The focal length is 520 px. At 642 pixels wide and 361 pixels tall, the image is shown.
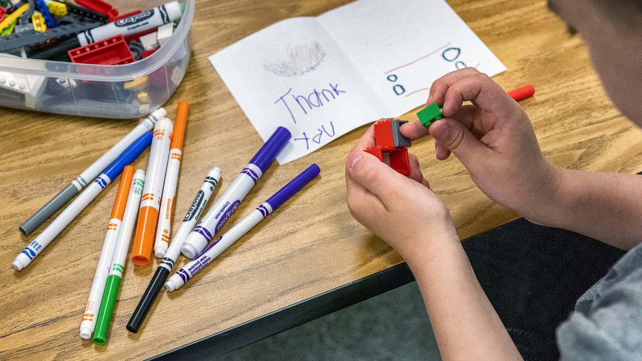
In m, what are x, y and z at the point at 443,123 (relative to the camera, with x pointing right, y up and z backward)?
(0.12, 0.06, -0.52)

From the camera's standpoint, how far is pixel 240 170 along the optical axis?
24.6 inches

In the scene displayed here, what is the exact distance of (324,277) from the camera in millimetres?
541

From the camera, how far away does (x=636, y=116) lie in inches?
16.3

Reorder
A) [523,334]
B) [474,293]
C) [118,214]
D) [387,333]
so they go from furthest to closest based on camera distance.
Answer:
1. [387,333]
2. [523,334]
3. [118,214]
4. [474,293]

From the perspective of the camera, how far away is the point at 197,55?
734 mm

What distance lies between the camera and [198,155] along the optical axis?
2.08 feet

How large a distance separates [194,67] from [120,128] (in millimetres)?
136

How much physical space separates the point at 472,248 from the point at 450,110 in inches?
7.0

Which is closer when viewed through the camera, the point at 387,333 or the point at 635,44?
the point at 635,44

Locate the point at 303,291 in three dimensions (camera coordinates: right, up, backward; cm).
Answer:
(-2, -11, -53)

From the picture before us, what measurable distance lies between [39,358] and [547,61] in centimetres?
72

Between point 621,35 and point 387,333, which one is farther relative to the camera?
point 387,333

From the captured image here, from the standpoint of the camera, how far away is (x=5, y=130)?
2.12 feet

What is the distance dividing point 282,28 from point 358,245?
37 cm

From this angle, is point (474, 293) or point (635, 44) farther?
point (474, 293)

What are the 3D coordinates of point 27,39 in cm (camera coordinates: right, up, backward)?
(-36, 17, -64)

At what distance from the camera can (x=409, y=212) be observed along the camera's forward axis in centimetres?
50

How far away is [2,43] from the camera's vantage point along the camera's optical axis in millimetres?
624

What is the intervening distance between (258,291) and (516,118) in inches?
12.6

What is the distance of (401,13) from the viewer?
0.79m

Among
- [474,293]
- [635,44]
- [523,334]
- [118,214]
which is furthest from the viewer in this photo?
[523,334]

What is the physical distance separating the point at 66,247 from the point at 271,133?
0.27 m
